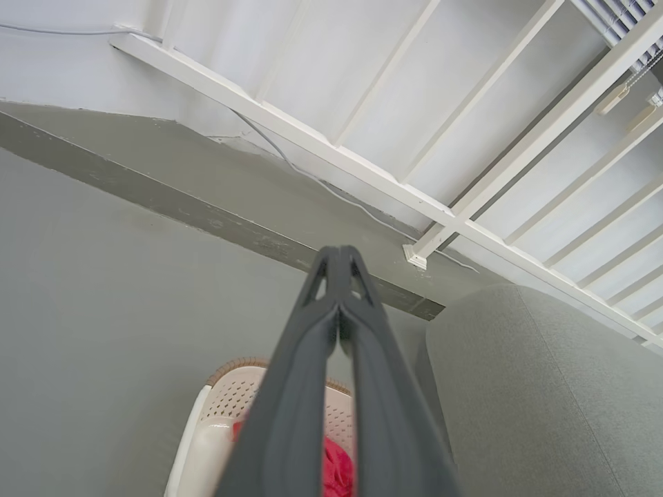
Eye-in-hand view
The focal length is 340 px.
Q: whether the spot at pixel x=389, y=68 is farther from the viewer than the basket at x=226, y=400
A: Yes.
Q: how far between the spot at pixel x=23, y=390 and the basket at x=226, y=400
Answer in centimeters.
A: 24.3
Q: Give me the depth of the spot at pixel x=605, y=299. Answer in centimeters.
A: 120.7
